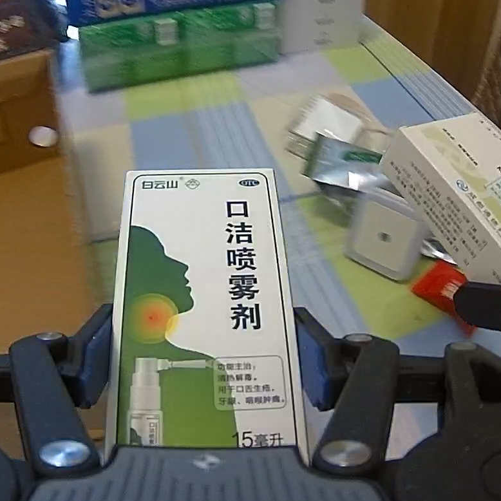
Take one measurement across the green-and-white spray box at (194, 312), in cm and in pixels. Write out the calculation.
Actual size ≈ 4.9 cm
Opposite edges: (114, 313), (292, 311)
Apparent size = sqrt((292 - 114)^2 + (313 - 311)^2) = 178 px
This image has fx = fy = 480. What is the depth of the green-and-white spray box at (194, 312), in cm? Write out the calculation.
Distance = focal length * actual size / apparent size = 480 * 4.9 / 178 = 13.2 cm
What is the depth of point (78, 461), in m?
0.058
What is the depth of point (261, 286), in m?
0.134
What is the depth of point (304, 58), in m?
0.657
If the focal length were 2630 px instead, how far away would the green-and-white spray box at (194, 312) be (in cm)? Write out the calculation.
Distance = focal length * actual size / apparent size = 2630 * 4.9 / 178 = 72.4 cm
